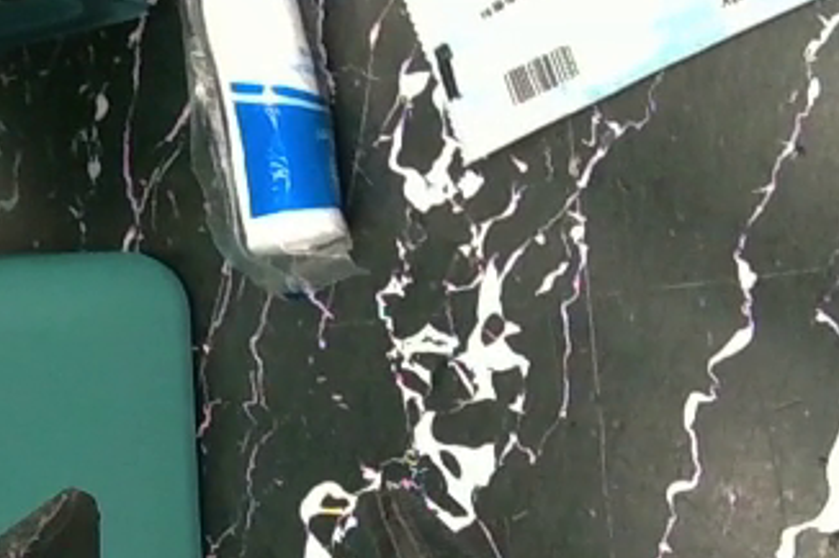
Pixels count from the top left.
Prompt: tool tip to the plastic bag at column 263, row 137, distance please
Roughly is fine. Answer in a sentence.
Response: Distance from the claw tips to the plastic bag at column 263, row 137 is estimated at 17 cm.

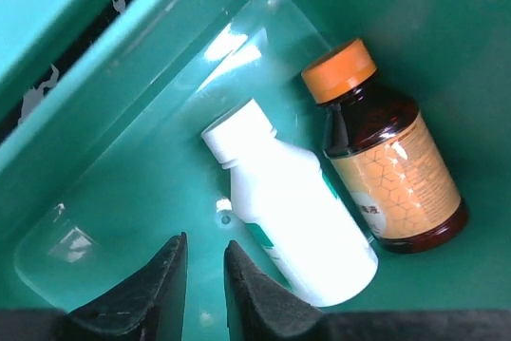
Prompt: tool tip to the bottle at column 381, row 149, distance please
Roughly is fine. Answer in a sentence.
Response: Distance from the claw tips to the bottle at column 381, row 149 is estimated at 8 cm.

